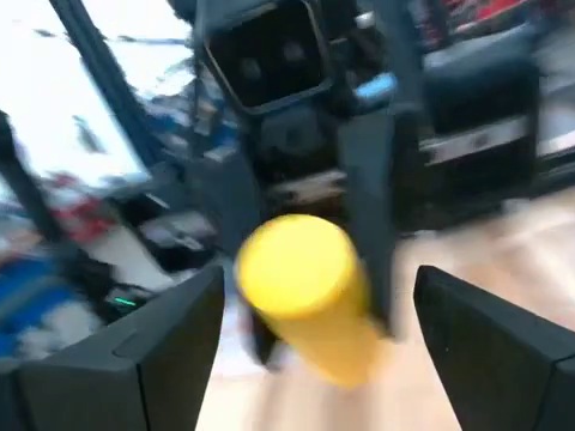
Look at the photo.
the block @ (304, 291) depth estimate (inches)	3.8
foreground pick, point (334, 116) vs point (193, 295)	point (193, 295)
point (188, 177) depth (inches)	7.2
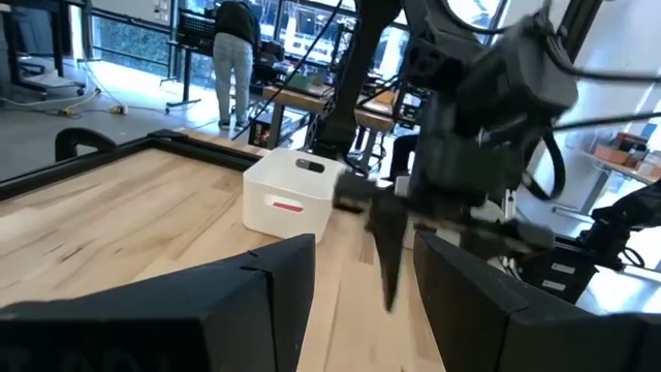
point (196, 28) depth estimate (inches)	144.5
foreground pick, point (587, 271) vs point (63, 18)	point (587, 271)
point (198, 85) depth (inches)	176.7
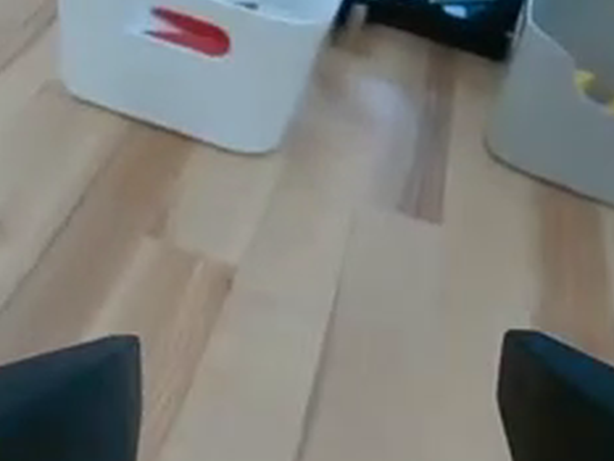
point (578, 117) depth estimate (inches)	19.0
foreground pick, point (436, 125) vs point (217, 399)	point (217, 399)
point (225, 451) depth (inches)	12.1
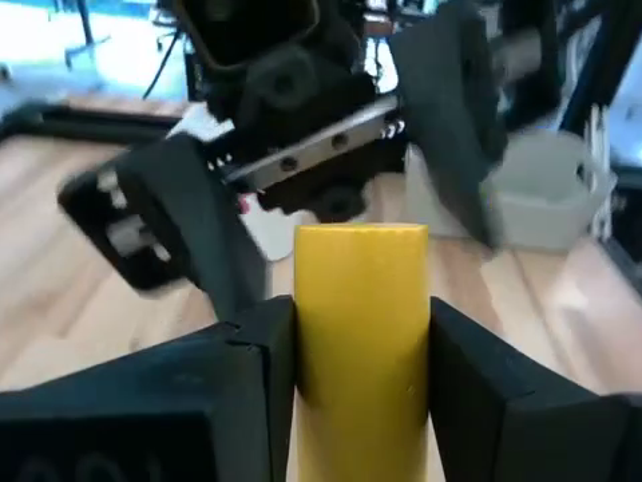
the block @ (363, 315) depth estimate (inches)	3.5
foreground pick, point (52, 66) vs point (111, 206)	point (111, 206)
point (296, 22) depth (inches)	6.1
